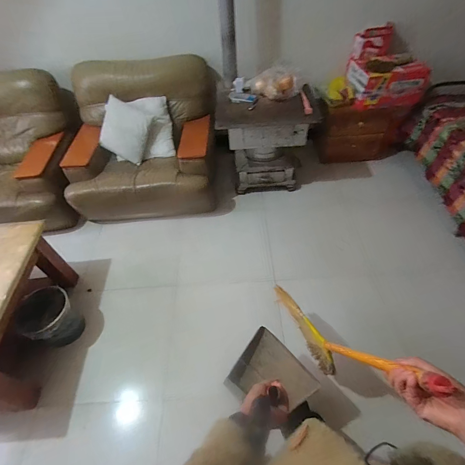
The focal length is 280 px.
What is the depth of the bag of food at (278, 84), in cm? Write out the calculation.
Edge pixels: (246, 84), (302, 84)
Real size ≈ 33.8 cm
Size in pixels = 302 - 246 = 56 px
Depth = focal length · real size / size in pixels = 280 · 33.8 / 56 = 169.0 cm
